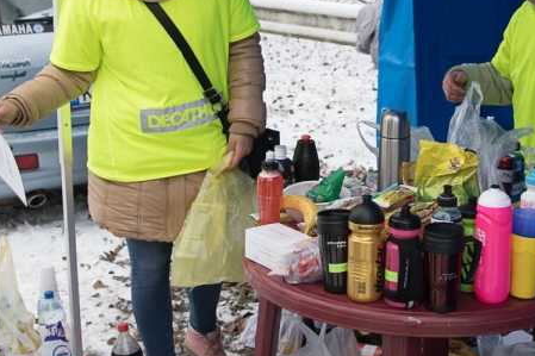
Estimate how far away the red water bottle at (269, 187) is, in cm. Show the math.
Edges: (269, 150), (269, 223)
True span ≈ 23.0 cm
Span in pixels = 223 - 150 = 73 px
Focal length ≈ 790 px
Depth = focal length · true span / span in pixels = 790 · 23.0 / 73 = 248.9 cm
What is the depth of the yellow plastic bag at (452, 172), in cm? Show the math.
Edges: (414, 172), (477, 172)
True span ≈ 19.7 cm
Span in pixels = 477 - 414 = 63 px
Depth = focal length · true span / span in pixels = 790 · 19.7 / 63 = 247.0 cm
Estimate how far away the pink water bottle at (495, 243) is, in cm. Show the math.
Edges: (494, 184), (491, 303)
True span ≈ 30.8 cm
Span in pixels = √((494 - 491)² + (303 - 184)²) = 119 px
Depth = focal length · true span / span in pixels = 790 · 30.8 / 119 = 204.5 cm
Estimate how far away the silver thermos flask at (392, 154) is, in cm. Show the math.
Edges: (387, 108), (383, 190)
True span ≈ 28.3 cm
Span in pixels = √((387 - 383)² + (190 - 108)²) = 82 px
Depth = focal length · true span / span in pixels = 790 · 28.3 / 82 = 272.6 cm
